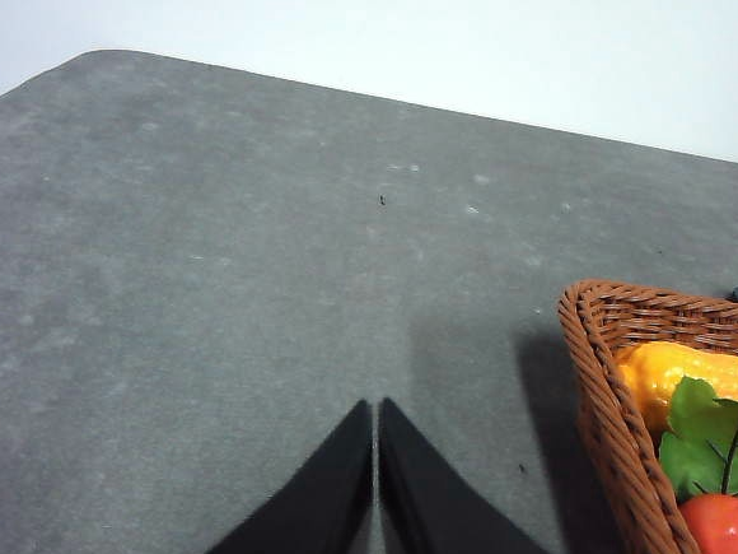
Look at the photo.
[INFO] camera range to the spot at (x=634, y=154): 71 cm
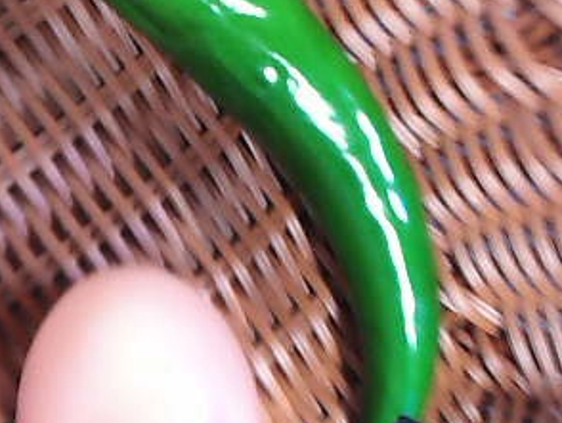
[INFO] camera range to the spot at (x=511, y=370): 20 cm
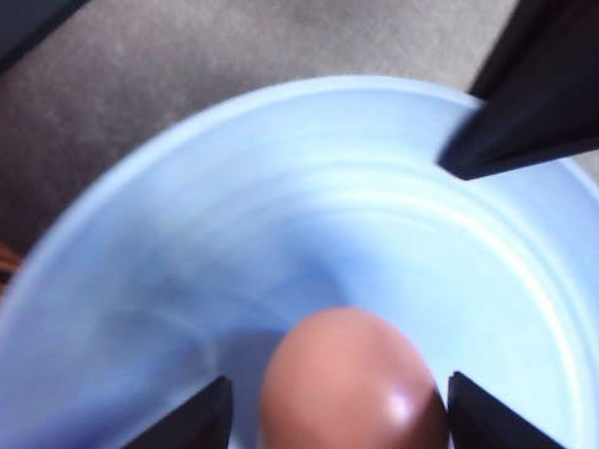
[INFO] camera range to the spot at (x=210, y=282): 15 cm
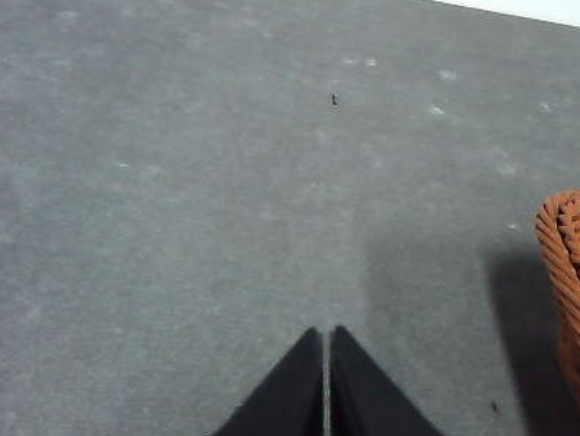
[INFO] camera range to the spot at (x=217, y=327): 29 cm
